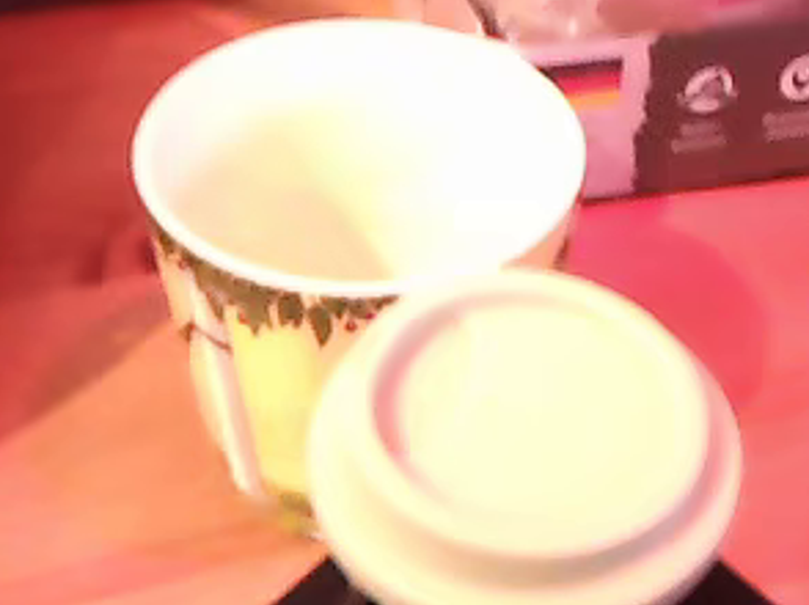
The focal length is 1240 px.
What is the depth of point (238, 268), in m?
0.202
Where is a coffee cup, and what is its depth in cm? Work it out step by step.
Pixel: (359, 166)
Opposite edges: (191, 347), (488, 41)
Apparent size = sqrt((488 - 191)^2 + (347 - 41)^2) = 426 px
True size: about 8.5 cm
Distance = focal length * true size / apparent size = 1240 * 8.5 / 426 = 24.7 cm
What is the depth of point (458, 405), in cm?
10.4
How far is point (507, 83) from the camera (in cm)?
24.6
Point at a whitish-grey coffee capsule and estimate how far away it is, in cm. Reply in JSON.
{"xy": [524, 455], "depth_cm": 10.0}
